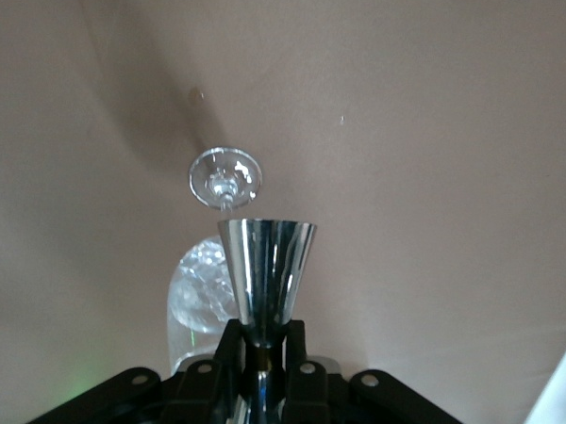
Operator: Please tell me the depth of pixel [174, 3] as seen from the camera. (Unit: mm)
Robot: 256 mm.
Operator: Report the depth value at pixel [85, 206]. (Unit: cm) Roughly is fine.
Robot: 35 cm.
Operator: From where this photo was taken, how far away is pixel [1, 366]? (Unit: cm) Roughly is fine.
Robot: 50 cm.
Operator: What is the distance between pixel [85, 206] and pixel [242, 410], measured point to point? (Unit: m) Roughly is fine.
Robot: 0.29 m.
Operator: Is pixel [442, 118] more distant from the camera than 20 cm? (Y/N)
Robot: Y.
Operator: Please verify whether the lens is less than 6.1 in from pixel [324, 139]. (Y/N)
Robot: N.
